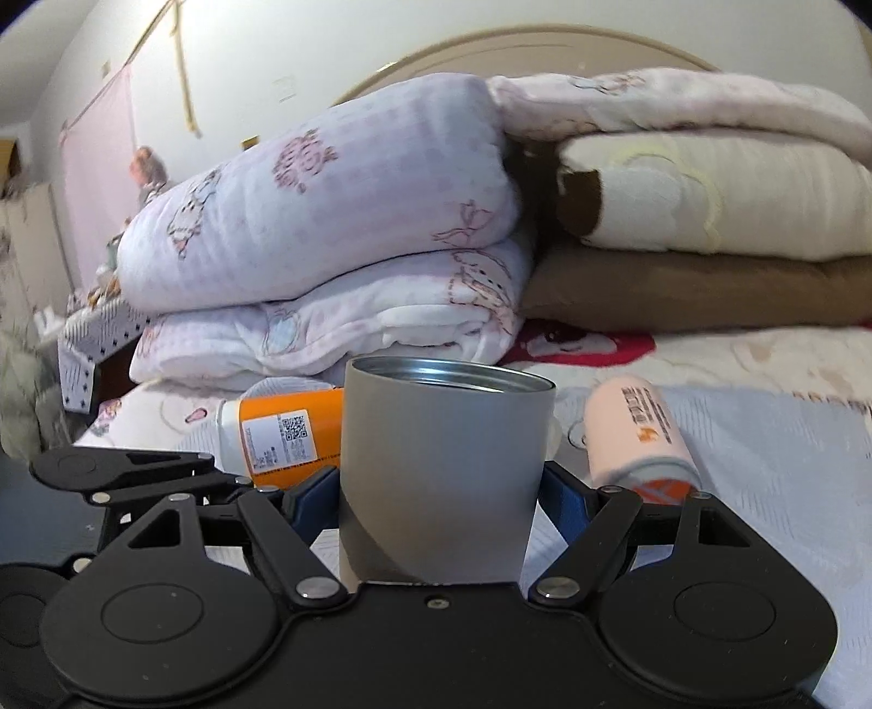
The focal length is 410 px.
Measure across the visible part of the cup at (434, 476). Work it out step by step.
Actual size ~ 6.0 cm
Edge pixels: (340, 471), (539, 483)
Size in pixels = sqrt((539 - 340)**2 + (483 - 471)**2) = 199 px
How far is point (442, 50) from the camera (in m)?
0.683
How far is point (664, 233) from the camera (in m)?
0.384
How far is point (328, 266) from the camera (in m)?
0.432
